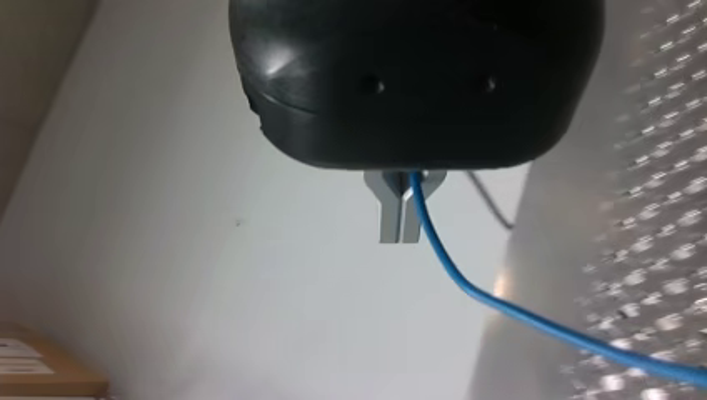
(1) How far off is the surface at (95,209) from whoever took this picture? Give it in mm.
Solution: 1649 millimetres
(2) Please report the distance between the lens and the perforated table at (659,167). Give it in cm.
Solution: 29.6 centimetres
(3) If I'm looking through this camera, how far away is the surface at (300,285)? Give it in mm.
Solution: 1190 millimetres
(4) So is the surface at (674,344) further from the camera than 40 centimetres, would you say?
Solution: nope
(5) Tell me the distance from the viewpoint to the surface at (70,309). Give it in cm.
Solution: 153.5 centimetres
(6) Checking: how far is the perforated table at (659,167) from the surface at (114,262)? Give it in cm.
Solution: 153.1 centimetres
